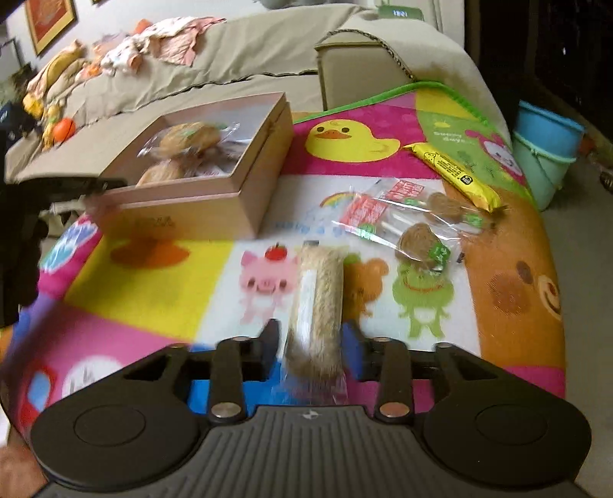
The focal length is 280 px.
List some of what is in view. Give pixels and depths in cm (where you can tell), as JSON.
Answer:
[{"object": "cartoon play mat", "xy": [153, 276], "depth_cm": 23.2}, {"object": "long clear-wrapped oat-coloured cereal bar", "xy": [320, 303]}]

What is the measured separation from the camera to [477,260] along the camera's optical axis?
0.200 meters

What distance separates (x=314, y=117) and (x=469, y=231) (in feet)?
0.961

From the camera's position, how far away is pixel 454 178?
0.245 m

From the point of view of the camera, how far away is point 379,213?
0.797ft

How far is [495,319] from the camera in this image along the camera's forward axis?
0.165 metres

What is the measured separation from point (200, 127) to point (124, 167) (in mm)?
108

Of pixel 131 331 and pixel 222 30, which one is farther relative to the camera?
pixel 222 30

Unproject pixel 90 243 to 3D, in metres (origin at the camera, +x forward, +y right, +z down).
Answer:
(0.275, -0.273, -0.016)

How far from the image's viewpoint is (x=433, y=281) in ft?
0.639

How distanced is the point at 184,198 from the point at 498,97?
0.943m

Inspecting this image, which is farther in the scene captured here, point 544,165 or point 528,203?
point 544,165

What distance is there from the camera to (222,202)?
21.3 cm

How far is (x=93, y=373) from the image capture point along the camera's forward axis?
0.166 m

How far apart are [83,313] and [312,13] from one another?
3.529 ft

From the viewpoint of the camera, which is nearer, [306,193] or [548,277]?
[548,277]

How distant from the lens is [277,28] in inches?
31.14

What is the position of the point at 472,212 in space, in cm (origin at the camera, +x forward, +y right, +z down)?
(23.0, 14.8, -4.0)
